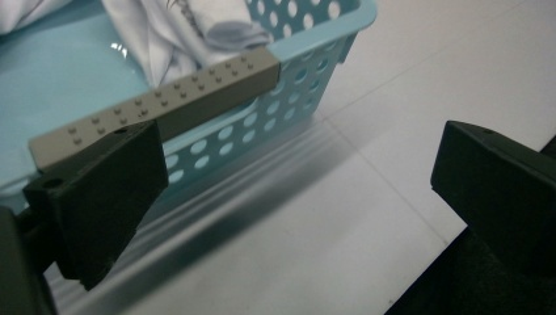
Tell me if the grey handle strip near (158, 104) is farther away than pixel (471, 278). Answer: no
